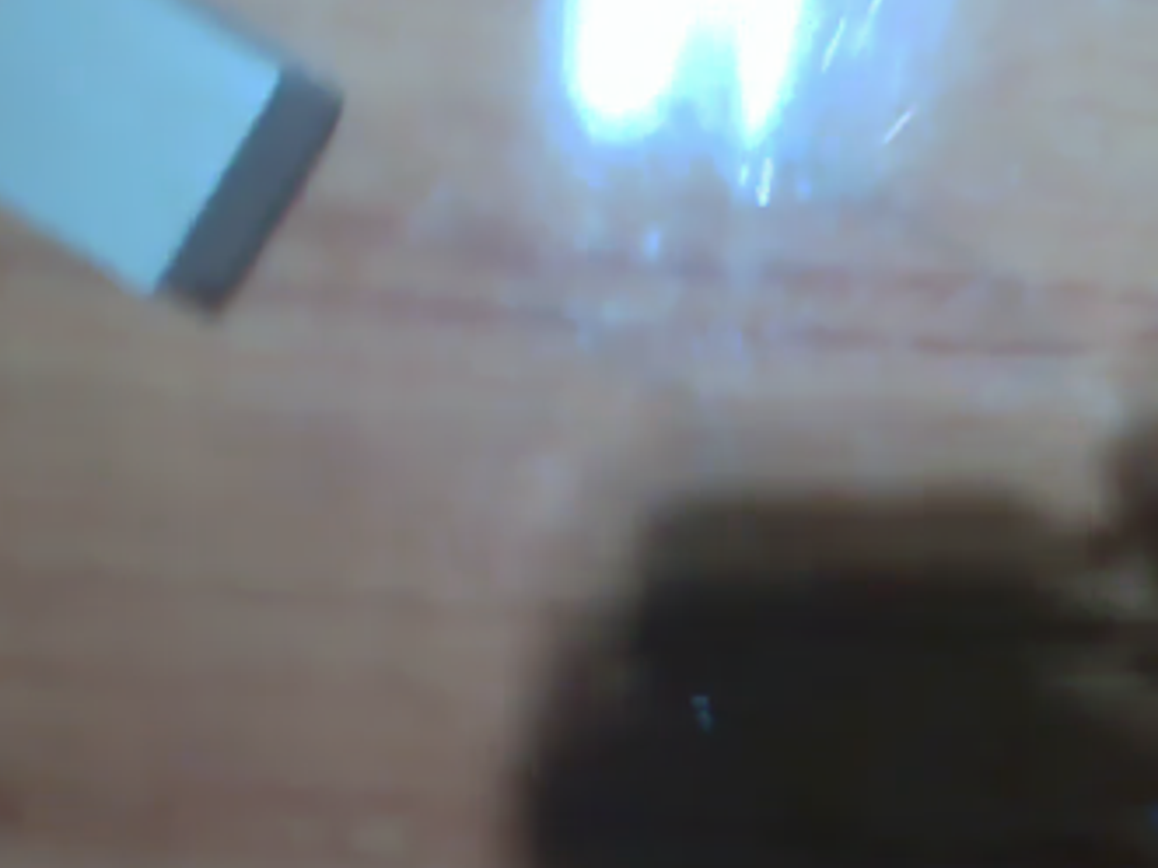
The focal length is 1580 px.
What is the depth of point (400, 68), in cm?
39.6
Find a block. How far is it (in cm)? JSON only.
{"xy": [120, 120], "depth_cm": 34.1}
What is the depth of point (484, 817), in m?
0.434
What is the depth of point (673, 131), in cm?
39.9
